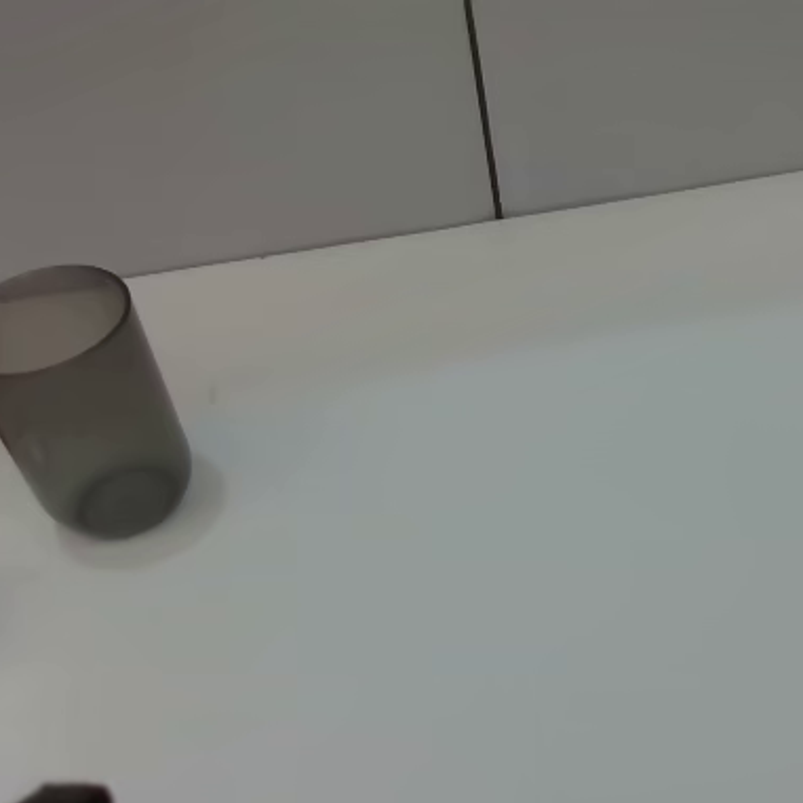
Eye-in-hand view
What's the physical length of the dark grey cup at pixel column 119, row 452?
=> ~11.2 cm
Width across the dark grey cup at pixel column 119, row 452, please.
=> ~6.4 cm
